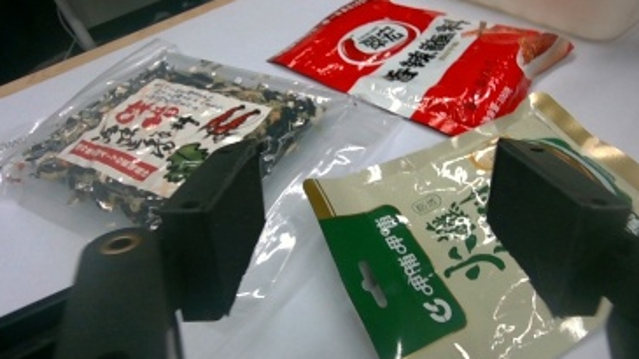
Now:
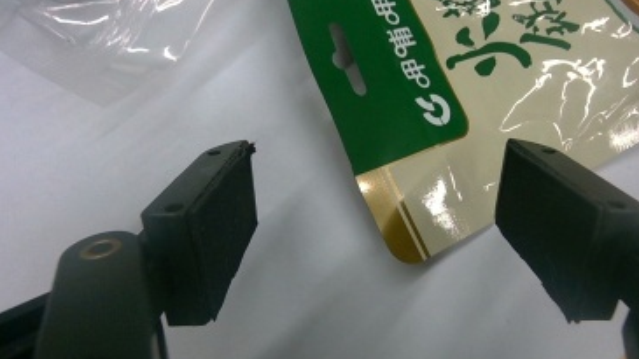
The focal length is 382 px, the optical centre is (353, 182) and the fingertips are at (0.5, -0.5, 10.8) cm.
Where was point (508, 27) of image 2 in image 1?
[484, 243]
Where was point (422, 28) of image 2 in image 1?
[423, 252]
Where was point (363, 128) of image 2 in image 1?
[385, 332]
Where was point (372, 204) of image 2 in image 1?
out of view
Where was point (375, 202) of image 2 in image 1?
out of view
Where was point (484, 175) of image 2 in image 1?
out of view
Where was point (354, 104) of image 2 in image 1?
[378, 313]
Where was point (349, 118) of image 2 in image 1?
[375, 323]
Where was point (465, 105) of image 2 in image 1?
[462, 303]
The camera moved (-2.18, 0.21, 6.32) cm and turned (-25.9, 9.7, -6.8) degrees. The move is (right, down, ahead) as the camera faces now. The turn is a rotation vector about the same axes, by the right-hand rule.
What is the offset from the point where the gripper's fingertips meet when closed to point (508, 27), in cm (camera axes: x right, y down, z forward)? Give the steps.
In image 1: (484, 243)
Lens distortion: small
Corrected for the turn = (484, 243) rotated by (25.9, -9.7, 6.8) degrees = (419, 79)
Shift in x = 419 − 508 = -89 px
Pixels from centre = 419 − 353 = 66 px
Depth = (focal length × move right − pixels from centre × move ahead) ÷ shift = (382 × (-2.18) − 66 × 6.32) ÷ (-89) = (-832.76 − 417.12) ÷ (-89) = -1249.88 ÷ (-89) = 14.0 cm
Right of the camera = (x − centre x) × depth ÷ focal length = (508 − 353) × 14.0 ÷ 382 = 5.7 cm
Down from the camera = (y − centre y) × depth ÷ focal length = (27 − 182) × 14.0 ÷ 382 = -5.7 cm
Offset = (right, down, depth) − fingertips = (5.7, -5.7, 14.0) − (0.5, -0.5, 10.8) = (5.2, -5.2, 3.2) cm
If I closed now, would that point be between the fingertips? no
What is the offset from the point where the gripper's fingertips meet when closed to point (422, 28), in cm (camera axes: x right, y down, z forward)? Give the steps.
In image 1: (423, 252)
Lens distortion: small
Corrected for the turn = (423, 252) rotated by (25.9, -9.7, 6.8) degrees = (359, 80)
Shift in x = 359 − 422 = -63 px
Pixels from centre = 359 − 353 = 6 px
Depth = (focal length × move right − pixels from centre × move ahead) ÷ shift = (382 × (-2.18) − 6 × 6.32) ÷ (-63) = (-832.76 − 37.92) ÷ (-63) = -870.68 ÷ (-63) = 13.8 cm
Right of the camera = (x − centre x) × depth ÷ focal length = (422 − 353) × 13.8 ÷ 382 = 2.5 cm
Down from the camera = (y − centre y) × depth ÷ focal length = (28 − 182) × 13.8 ÷ 382 = -5.6 cm
Offset = (right, down, depth) − fingertips = (2.5, -5.6, 13.8) − (0.5, -0.5, 10.8) = (2.0, -5.1, 3.0) cm
If I closed now, would that point be between the fingertips? no
